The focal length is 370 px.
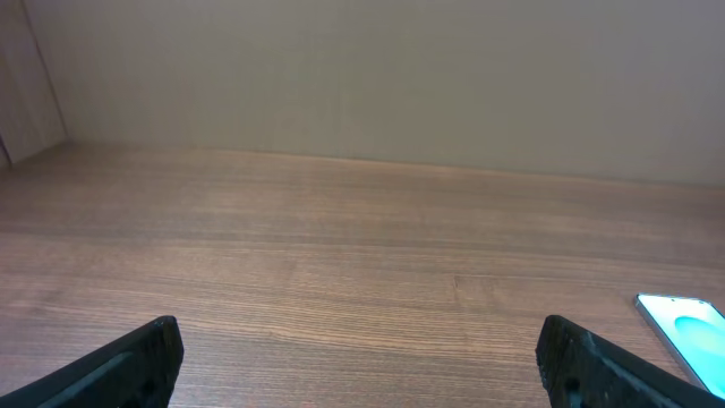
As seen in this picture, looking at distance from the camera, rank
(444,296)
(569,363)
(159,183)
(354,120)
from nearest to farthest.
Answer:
(569,363) → (444,296) → (159,183) → (354,120)

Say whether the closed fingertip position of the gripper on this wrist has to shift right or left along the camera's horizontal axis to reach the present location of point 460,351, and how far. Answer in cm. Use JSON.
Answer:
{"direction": "right", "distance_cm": 8.1}

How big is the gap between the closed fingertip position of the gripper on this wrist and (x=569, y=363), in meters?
0.050

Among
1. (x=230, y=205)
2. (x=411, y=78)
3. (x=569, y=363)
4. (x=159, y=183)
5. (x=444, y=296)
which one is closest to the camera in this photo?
(x=569, y=363)

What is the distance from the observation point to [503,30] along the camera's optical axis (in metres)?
0.524

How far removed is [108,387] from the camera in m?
0.067

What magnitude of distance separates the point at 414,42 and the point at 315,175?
0.808ft

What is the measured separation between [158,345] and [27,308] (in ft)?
1.117

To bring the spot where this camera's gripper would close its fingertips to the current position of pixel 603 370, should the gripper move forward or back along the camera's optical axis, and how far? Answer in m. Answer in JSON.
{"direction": "back", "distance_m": 0.024}

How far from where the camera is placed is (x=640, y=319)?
34.3 cm

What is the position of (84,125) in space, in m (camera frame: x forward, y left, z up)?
(0.637, 0.490, 0.140)

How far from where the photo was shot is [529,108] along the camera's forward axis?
1.895 ft

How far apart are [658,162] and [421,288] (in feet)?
1.722

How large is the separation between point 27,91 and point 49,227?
0.308 meters

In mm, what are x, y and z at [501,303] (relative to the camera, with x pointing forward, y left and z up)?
(352, -133, -95)

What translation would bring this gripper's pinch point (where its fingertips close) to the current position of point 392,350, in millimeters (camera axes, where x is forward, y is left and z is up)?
(203, -25, -85)

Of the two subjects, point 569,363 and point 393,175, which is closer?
point 569,363

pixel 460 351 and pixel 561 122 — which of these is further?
pixel 561 122

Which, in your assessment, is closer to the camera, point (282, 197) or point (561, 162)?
point (282, 197)

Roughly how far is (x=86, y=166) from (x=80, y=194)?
0.102 m

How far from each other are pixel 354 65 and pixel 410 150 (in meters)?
0.166

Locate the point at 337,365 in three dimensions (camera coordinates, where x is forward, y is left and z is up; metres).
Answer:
(0.285, 0.020, -0.125)

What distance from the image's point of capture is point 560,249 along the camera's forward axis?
1.427 ft

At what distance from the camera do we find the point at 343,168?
1.961ft

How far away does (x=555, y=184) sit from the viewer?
0.591 metres

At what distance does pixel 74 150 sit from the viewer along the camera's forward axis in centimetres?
61.2

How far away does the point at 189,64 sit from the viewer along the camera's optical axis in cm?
57.5
